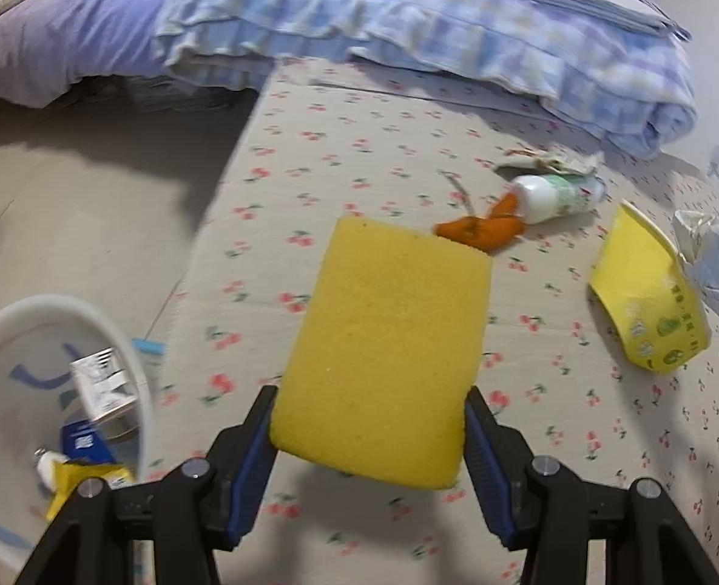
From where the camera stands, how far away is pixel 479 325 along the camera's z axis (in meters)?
0.119

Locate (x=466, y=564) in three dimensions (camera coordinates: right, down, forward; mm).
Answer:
(52, 135, 144)

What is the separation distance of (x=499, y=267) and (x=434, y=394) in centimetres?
16.4

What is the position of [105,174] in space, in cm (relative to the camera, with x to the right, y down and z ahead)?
(-54.8, -25.7, 64.2)

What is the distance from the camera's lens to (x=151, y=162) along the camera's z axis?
67.3cm

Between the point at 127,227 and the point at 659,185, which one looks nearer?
the point at 659,185

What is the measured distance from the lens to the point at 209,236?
223mm

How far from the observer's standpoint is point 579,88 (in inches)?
11.99

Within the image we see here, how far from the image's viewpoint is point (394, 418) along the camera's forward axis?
10.2cm

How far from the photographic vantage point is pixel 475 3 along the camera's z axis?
0.283 m

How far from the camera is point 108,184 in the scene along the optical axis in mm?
629

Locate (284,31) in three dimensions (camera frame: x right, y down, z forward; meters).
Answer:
(-0.086, -0.291, 0.337)

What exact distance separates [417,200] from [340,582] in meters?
0.245

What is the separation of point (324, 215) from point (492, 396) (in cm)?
15.5

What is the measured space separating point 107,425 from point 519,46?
0.458m

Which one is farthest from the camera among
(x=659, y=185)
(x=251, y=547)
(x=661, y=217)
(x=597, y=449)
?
(x=659, y=185)

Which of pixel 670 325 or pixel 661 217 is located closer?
pixel 670 325

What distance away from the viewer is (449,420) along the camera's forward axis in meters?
0.104

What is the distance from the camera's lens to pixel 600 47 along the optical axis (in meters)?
0.275

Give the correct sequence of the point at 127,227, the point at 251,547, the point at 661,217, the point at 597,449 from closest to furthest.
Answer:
the point at 251,547 → the point at 597,449 → the point at 661,217 → the point at 127,227

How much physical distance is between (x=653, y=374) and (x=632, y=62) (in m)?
0.336

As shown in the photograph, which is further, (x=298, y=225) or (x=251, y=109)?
(x=251, y=109)

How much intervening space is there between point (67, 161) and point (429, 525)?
992 millimetres
